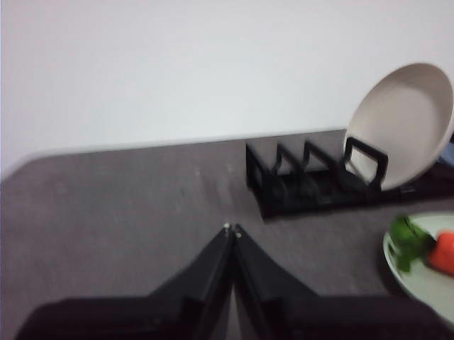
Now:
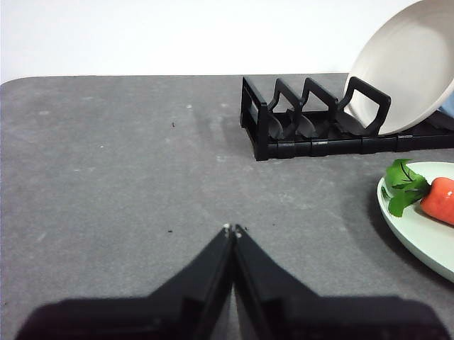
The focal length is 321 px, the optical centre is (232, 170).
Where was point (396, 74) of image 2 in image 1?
[390, 132]
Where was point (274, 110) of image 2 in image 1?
[278, 173]
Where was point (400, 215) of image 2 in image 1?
[408, 272]
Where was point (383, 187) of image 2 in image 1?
[389, 243]
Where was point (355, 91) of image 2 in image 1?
[354, 148]
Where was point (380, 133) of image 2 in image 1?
[383, 189]
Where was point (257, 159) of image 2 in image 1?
[264, 220]
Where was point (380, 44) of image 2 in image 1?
[372, 106]
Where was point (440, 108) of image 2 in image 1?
[440, 159]
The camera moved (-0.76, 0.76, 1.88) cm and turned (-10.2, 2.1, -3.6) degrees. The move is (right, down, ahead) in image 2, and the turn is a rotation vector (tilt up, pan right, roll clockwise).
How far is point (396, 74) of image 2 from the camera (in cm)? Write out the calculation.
Same point in image 1: (390, 132)
Lens distortion: small
Without the rotation = (390, 132) rotated by (10.2, -2.1, 3.6) degrees = (385, 83)
Parallax in x = 385 - 396 = -11 px
Pixels from centre = 385 - 232 = 153 px
Depth = (focal length × move right - pixels from centre × move ahead) / parallax = (321 × (-0.76) - 153 × 1.88) / (-11) = (-243.96 - 287.64) / (-11) = -531.6 / (-11) = 48.3 cm
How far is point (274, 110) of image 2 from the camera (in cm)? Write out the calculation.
Same point in image 1: (278, 173)
Lens distortion: small
Without the rotation = (278, 173) rotated by (10.2, -2.1, 3.6) degrees = (268, 118)
Parallax in y = 118 - 110 = 8 px, too small to triangulate
Depth ≈ 56.7 cm
